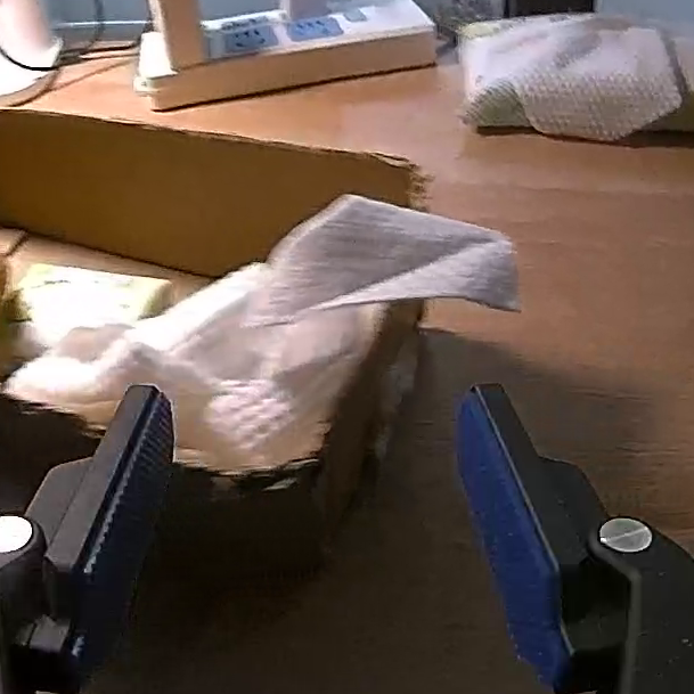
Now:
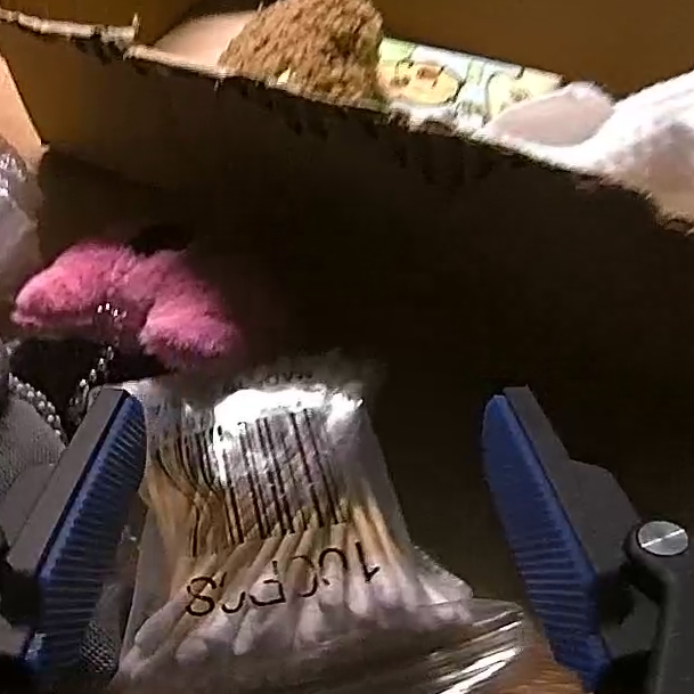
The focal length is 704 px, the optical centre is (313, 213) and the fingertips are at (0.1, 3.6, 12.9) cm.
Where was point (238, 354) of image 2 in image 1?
out of view
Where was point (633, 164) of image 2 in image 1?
[110, 383]
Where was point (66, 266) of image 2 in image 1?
out of view
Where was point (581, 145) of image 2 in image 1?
[92, 364]
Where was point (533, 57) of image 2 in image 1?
[169, 255]
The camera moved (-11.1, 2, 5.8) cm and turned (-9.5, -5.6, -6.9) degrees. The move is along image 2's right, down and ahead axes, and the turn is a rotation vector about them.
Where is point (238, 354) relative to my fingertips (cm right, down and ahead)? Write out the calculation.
Same point in image 1: out of view, so can't triangulate
Estimated depth ≈ 14.6 cm
Right of the camera = (x − centre x) × depth ÷ focal length = (238 − 313) × 14.6 ÷ 704 = -1.6 cm
Down from the camera = (y − centre y) × depth ÷ focal length = (354 − 213) × 14.6 ÷ 704 = 2.9 cm
Offset = (right, down, depth) − fingertips = (-1.6, 2.9, 14.6) − (0.1, 3.6, 12.9) = (-1.7, -0.7, 1.7) cm
Would the fingertips close on that exact spot? no
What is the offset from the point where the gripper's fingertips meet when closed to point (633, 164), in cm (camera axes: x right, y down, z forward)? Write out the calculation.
Same point in image 1: (110, 383)
Lens distortion: too large to triangulate
Estimated depth ≈ 14.1 cm
Right of the camera ≈ 6.9 cm
Down from the camera ≈ -1.1 cm
Offset = (right, down, depth) − fingertips = (6.9, -1.1, 14.1) − (0.1, 3.6, 12.9) = (6.8, -4.7, 1.2) cm
Would the fingertips close on that exact spot? no
